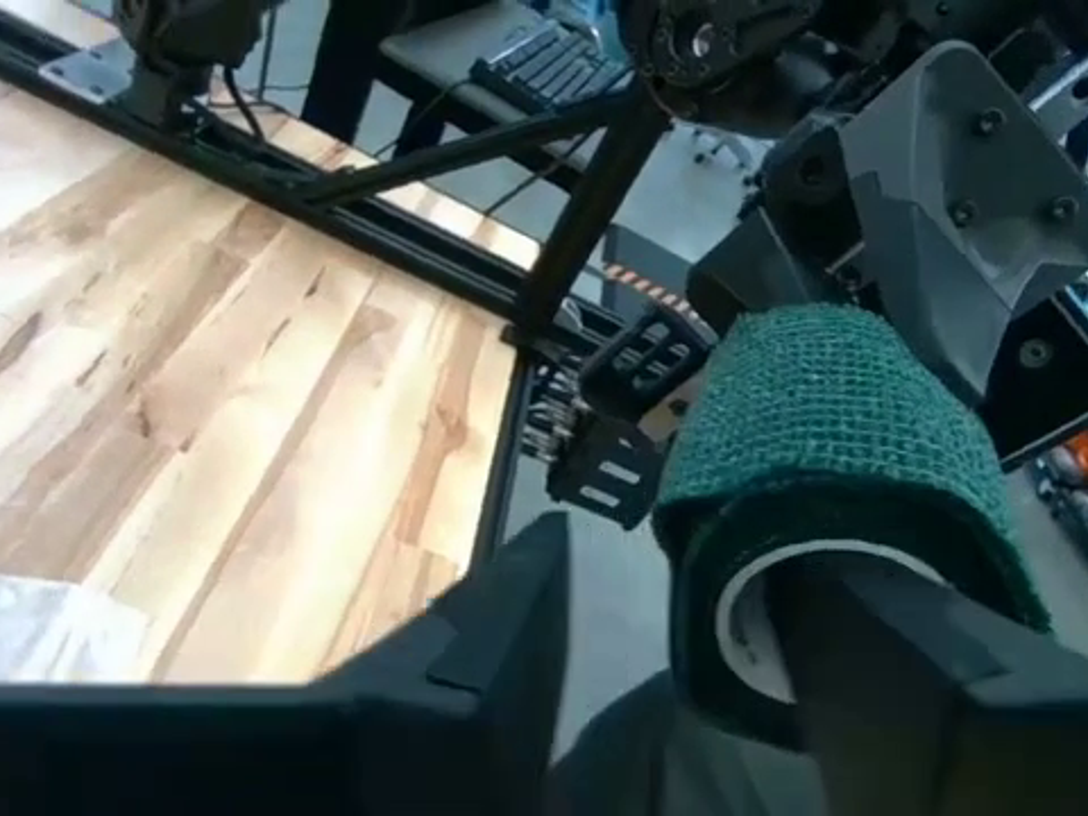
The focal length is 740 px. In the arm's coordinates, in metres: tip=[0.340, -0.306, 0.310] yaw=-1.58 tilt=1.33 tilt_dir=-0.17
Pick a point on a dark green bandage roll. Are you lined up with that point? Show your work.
Dark green bandage roll: pixel (839, 456)
Going straight down, the gripper lands: below the image
Offset right in the image ≈ 0.004 m
Offset up in the image ≈ -0.009 m, after correcting for the viewing angle (in raw pixels, the point is above the landing spot)
Image right, in the arm's axes = (cos(yaw), sin(yaw)) = (cos(-1.58), sin(-1.58)) = (-0.009, -1.000)
Image up, in the arm's axes = (-sin(yaw), cos(yaw)) = (1.000, -0.009)
Move = offset right × image right + offset up × image up = 0.004 × (-0.009, -1.000) + (-0.009) × (1.000, -0.009) = (-0.009, -0.004) m
Target = tip + move = (0.340, -0.306) + (-0.009, -0.004) = (0.331, -0.310) m
Distance to move = √((-0.009)² + (-0.004)²) = 0.010 m
Lined up (within 0.02 m)? 0.010 < 0.02, so yes
